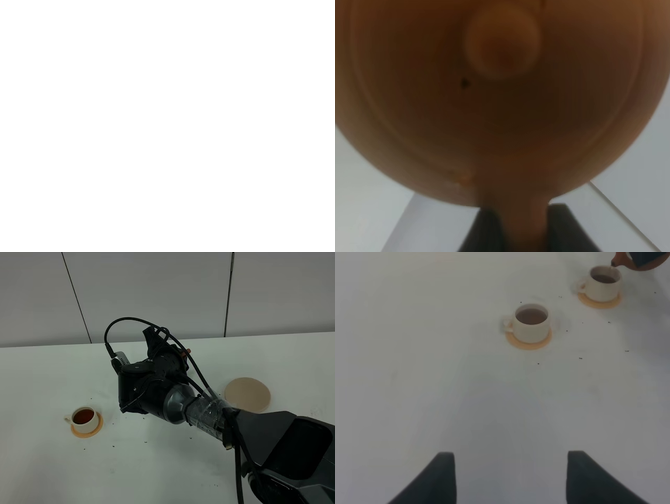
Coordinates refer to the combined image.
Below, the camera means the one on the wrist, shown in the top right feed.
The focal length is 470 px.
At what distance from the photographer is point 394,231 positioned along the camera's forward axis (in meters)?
0.513

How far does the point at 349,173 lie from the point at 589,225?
18.4cm

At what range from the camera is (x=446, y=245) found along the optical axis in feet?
1.623

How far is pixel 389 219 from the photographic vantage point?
0.467m

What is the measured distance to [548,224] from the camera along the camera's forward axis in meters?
0.104

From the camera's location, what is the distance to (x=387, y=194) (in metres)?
0.415

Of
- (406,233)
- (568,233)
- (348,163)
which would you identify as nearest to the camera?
(568,233)

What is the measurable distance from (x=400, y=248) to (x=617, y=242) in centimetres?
25.8

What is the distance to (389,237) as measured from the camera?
516 mm

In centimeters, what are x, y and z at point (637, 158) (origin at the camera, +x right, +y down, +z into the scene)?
(9.6, 2.3, 33.3)

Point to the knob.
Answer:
(501, 41)

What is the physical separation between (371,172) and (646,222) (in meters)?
0.205

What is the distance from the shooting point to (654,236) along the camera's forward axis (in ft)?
1.130

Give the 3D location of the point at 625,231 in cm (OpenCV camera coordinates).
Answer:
(9.2, 7.8, 35.5)

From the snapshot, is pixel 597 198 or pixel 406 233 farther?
pixel 406 233

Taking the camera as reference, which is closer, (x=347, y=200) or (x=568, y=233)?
(x=568, y=233)

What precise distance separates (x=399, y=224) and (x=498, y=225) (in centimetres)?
42.5

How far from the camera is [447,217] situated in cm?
48.3
